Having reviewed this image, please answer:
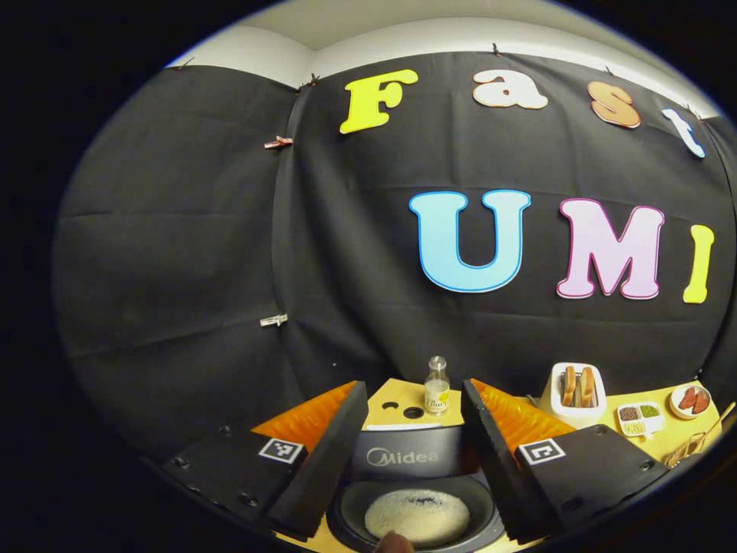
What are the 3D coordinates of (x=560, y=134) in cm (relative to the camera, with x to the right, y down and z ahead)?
(49.9, -46.9, 41.2)

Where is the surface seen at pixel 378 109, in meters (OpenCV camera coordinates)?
(-0.004, -0.659, 0.671)

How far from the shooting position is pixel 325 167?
0.790 meters

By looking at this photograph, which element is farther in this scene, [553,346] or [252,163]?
[252,163]

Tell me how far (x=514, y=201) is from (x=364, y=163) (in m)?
0.482

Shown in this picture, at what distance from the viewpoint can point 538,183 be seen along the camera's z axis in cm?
48.8

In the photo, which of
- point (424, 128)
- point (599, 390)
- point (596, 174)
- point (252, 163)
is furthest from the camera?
point (252, 163)

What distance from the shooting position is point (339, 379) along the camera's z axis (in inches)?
35.61

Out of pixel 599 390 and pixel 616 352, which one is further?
pixel 616 352

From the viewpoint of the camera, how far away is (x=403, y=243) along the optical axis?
0.706 meters

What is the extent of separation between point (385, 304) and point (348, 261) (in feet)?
0.635

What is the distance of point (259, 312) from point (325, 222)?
0.422 meters

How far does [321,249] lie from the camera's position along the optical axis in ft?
2.758

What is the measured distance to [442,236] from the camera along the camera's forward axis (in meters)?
0.642

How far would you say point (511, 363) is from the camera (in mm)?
586

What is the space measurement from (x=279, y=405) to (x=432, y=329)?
68.6 cm

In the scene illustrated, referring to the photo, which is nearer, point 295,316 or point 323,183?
point 323,183

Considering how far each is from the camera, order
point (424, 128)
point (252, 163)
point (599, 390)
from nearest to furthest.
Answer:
point (599, 390) → point (424, 128) → point (252, 163)

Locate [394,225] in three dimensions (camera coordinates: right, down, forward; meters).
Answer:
(0.075, -0.172, 0.711)

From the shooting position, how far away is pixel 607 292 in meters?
0.420

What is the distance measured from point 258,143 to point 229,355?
86.2 centimetres

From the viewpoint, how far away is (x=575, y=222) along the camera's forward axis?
45.1cm

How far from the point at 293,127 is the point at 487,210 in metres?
0.888
